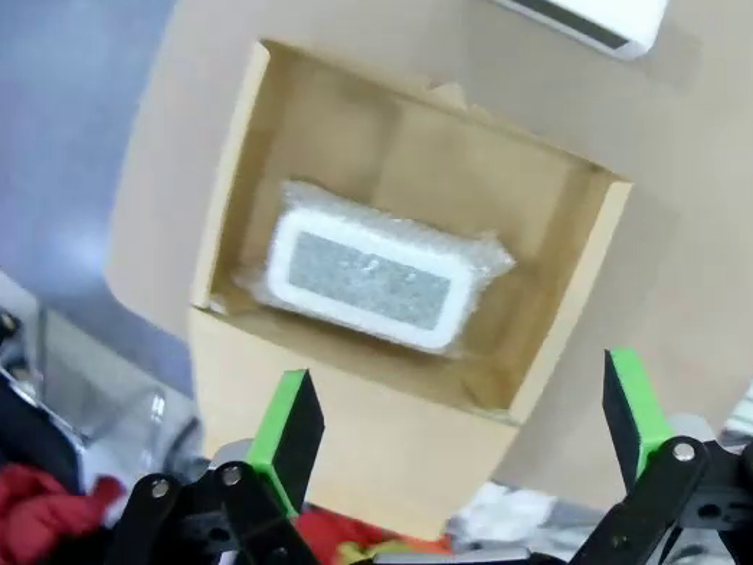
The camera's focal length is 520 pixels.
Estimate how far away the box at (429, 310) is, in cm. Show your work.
Actual size ≈ 24.2 cm
Edges: (204, 233), (558, 355)
Size in the image = √((558 - 204)² + (355 - 233)²) = 374 px
Distance from the camera = focal length · actual size / size in the image = 520 · 24.2 / 374 = 33.6 cm
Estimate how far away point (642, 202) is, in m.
0.39
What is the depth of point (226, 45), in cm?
37.0
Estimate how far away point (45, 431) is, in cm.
109.4
